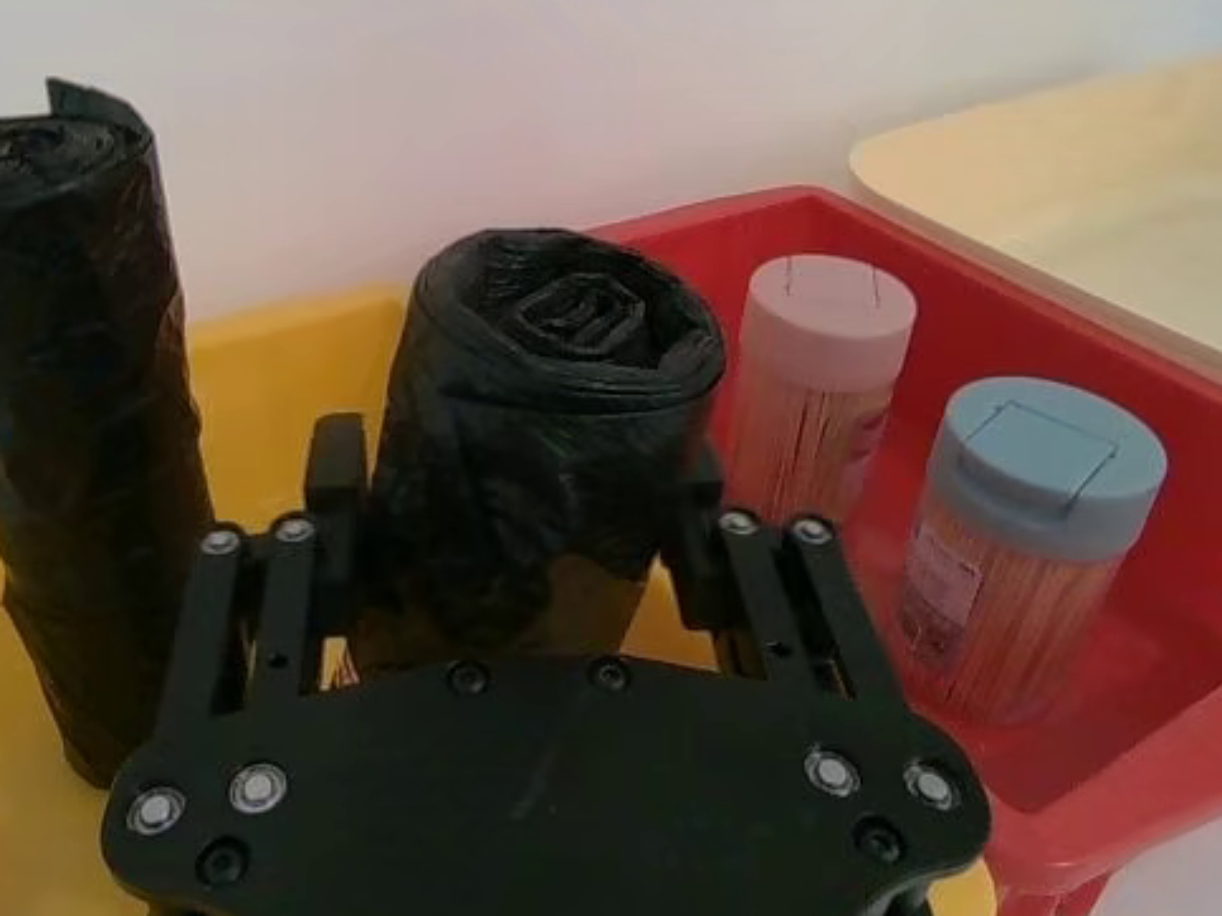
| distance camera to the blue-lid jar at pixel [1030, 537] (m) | 0.233 |
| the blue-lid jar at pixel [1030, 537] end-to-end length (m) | 0.088 |
